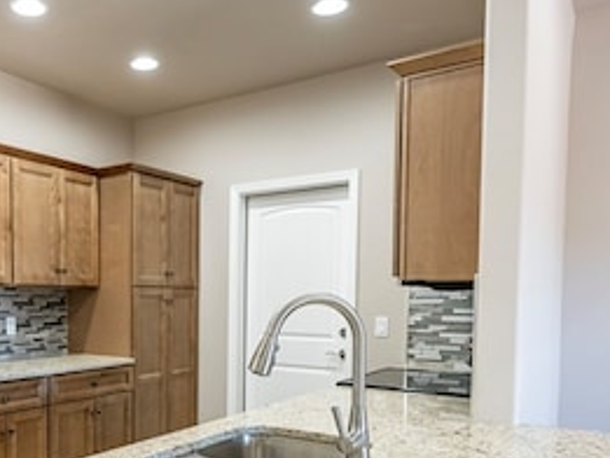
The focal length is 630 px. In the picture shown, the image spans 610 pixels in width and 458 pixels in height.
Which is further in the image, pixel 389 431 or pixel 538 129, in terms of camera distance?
pixel 538 129

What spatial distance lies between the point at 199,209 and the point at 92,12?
1770 millimetres

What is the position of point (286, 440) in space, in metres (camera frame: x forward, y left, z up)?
(1.83, 0.06, -0.62)

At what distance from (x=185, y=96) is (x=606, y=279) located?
8.94ft

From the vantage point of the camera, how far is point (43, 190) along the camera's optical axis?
3.60 metres

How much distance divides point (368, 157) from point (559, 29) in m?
1.29

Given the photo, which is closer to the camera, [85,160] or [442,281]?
[442,281]

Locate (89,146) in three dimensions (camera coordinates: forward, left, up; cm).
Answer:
(451, 157, 61)

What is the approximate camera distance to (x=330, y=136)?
169 inches

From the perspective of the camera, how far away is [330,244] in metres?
4.26

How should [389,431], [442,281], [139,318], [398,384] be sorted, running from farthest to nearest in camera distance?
[139,318] > [398,384] > [442,281] > [389,431]

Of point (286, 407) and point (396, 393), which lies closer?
point (286, 407)

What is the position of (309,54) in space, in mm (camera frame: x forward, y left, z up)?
(3961, 27, 972)

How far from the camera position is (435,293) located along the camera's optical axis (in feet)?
12.3

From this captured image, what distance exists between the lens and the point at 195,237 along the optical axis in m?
4.54

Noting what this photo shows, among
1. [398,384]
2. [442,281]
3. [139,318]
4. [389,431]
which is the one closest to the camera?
[389,431]

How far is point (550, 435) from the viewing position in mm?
1927

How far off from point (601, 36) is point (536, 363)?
1.86m

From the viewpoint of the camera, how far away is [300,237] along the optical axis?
4359mm

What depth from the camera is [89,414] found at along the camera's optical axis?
3.47 meters

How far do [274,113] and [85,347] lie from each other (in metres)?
2.02

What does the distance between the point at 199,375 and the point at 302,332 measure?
828 millimetres

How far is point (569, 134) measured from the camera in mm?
3665
